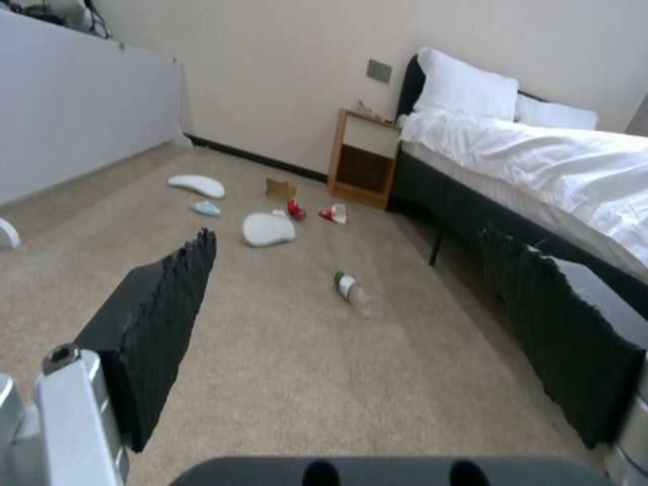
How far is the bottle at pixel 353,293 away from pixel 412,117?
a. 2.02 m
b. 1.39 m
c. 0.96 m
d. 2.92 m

b. 1.39 m

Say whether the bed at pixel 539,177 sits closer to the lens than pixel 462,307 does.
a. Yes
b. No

a. Yes

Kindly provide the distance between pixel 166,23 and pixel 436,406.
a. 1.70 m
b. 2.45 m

b. 2.45 m

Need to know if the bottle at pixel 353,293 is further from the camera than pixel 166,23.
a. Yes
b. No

b. No

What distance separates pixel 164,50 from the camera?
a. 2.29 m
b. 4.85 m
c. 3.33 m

a. 2.29 m

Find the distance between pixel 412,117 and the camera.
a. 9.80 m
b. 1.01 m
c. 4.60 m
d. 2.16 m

d. 2.16 m

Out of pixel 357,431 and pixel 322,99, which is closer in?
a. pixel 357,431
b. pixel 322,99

a. pixel 357,431

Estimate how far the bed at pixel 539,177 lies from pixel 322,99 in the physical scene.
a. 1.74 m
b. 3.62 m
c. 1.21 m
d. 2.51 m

a. 1.74 m

